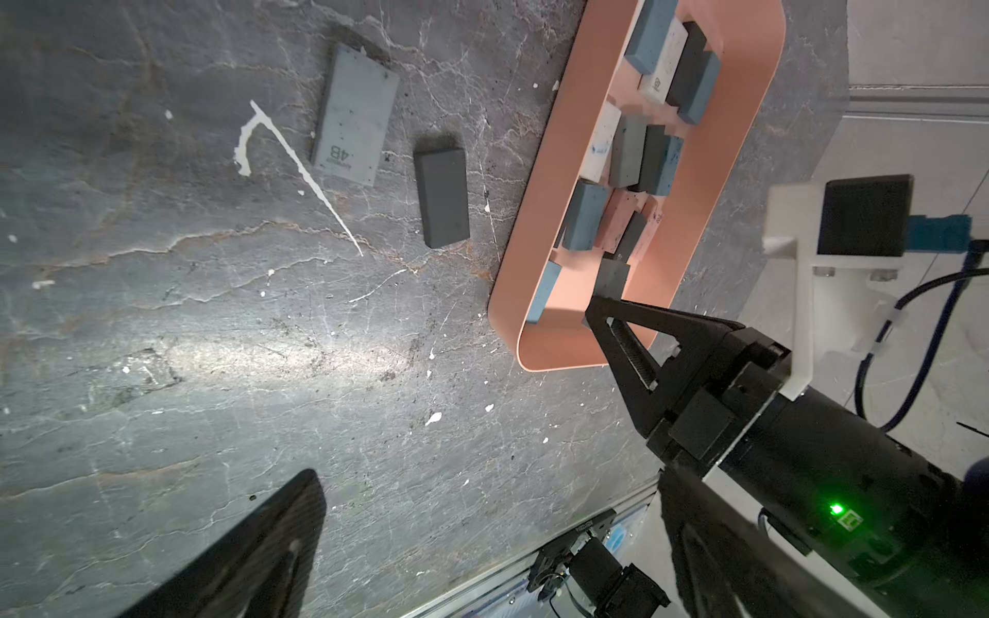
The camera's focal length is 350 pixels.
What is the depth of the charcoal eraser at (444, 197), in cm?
18.6
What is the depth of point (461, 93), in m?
0.17
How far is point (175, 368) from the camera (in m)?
0.14
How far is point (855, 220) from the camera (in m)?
0.14
